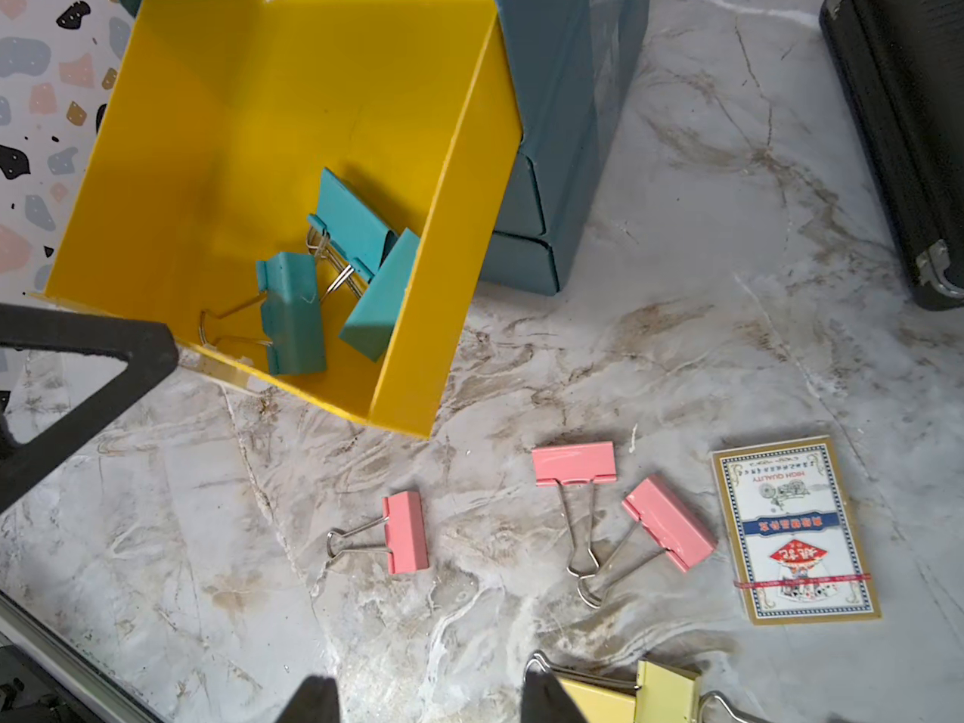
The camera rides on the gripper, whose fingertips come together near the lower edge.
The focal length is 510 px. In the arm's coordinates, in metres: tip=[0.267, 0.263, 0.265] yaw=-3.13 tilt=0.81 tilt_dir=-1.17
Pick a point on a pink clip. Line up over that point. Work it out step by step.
Pink clip: pixel (651, 503)
Spot straight below the gripper: (578, 606)
Gap right in the picture ≈ 0.048 m
Gap up in the picture ≈ 0.057 m
Picture right, in the arm's axes = (cos(yaw), sin(yaw)) = (cos(-3.13), sin(-3.13)) = (-1.000, -0.012)
Picture up, in the arm's axes = (-sin(yaw), cos(yaw)) = (0.012, -1.000)
Move = gap right · picture right + gap up · picture up = 0.048 · (-1.000, -0.012) + 0.057 · (0.012, -1.000) = (-0.047, -0.058) m
Target = tip + move = (0.267, 0.263) + (-0.047, -0.058) = (0.220, 0.205) m
Length of the move = √((-0.047)² + (-0.058)²) = 0.075 m
Lined up to begin with (within 0.02 m)? 0.075 ≥ 0.02, so no
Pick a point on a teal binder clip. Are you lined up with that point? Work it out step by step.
Teal binder clip: pixel (288, 298)
Spot straight below the gripper: (578, 606)
Gap right in the picture ≈ -0.097 m
Gap up in the picture ≈ 0.127 m
Picture right, in the arm's axes = (cos(yaw), sin(yaw)) = (cos(-3.13), sin(-3.13)) = (-1.000, -0.012)
Picture up, in the arm's axes = (-sin(yaw), cos(yaw)) = (0.012, -1.000)
Move = gap right · picture right + gap up · picture up = -0.097 · (-1.000, -0.012) + 0.127 · (0.012, -1.000) = (0.099, -0.126) m
Target = tip + move = (0.267, 0.263) + (0.099, -0.126) = (0.366, 0.137) m
Length of the move = √(0.099² + (-0.126)²) = 0.160 m
Lined up (within 0.02 m)? 0.160 ≥ 0.02, so no
